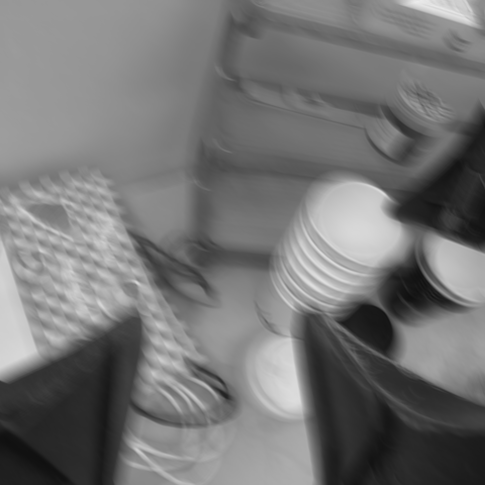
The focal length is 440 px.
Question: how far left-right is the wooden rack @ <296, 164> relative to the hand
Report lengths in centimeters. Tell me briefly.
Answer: 6.4 centimeters right, roughly.

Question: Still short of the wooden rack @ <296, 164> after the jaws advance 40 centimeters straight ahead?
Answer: no

